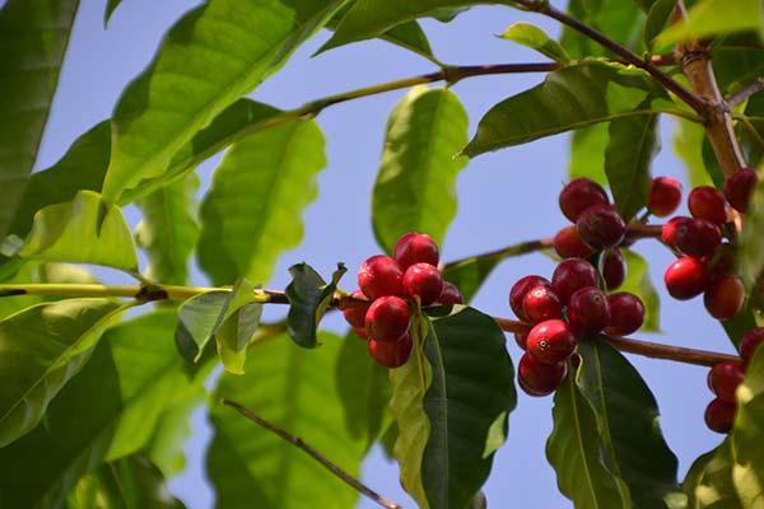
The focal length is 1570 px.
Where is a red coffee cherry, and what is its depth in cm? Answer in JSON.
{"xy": [581, 197], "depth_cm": 47.7}
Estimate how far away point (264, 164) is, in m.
0.58
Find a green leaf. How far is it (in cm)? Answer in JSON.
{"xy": [260, 201], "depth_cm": 58.5}
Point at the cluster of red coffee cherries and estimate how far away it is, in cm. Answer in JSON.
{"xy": [397, 297], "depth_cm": 43.9}
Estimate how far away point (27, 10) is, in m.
0.42
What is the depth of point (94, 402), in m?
0.52
